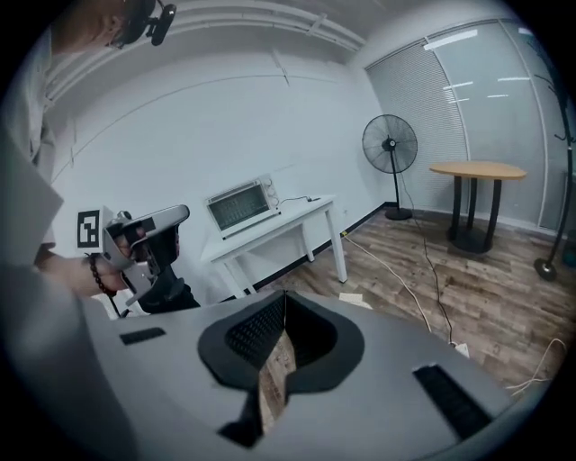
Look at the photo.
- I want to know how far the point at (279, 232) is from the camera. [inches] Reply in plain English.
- In camera coordinates, the point at (279, 232) has a depth of 29.2 inches.
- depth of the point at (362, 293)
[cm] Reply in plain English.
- The depth of the point at (362, 293) is 90.6 centimetres.
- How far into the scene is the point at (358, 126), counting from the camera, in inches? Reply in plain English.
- In camera coordinates, the point at (358, 126) has a depth of 62.3 inches.
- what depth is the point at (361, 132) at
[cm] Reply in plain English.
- In this image, the depth of the point at (361, 132) is roughly 162.0 centimetres.
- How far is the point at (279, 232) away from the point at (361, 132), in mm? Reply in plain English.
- The distance from the point at (279, 232) to the point at (361, 132) is 1996 millimetres.
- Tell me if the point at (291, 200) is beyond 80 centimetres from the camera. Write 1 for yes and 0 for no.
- 1
